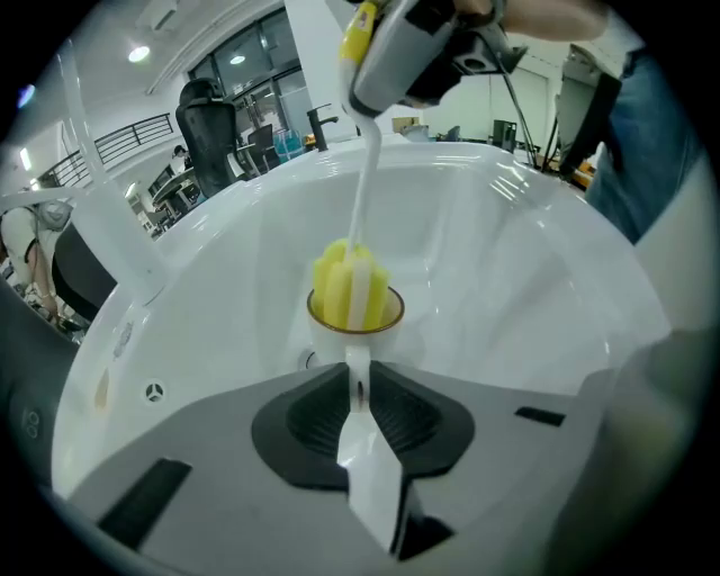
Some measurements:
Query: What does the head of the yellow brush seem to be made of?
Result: It looks like it is made of soft sponge or foam.
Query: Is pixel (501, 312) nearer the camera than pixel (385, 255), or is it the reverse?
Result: Pixel (501, 312)
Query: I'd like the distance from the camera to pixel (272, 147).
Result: 183.8 centimetres
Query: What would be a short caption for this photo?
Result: Yellow sponge brush in a cup
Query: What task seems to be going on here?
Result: Washing a cup
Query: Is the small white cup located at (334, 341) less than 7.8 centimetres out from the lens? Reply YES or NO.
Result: NO
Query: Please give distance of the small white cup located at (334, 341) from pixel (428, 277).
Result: 17.9 centimetres
